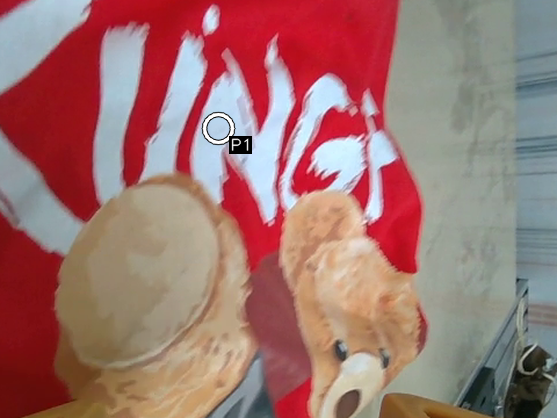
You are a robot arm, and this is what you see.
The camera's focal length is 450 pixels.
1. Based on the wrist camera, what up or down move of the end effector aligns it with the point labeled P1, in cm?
4.7 up
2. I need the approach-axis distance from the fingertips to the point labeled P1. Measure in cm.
5.9
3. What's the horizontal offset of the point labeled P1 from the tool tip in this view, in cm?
0.6 to the left
